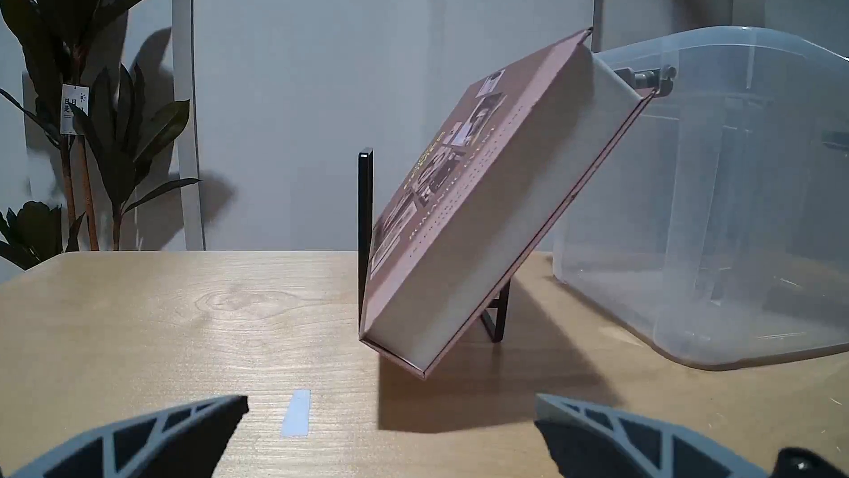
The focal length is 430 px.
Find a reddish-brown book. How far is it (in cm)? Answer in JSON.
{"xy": [530, 129], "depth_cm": 17.9}
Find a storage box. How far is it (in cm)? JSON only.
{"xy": [753, 225], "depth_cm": 25.3}
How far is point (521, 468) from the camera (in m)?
0.206
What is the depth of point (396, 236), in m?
0.287
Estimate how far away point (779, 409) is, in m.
0.246
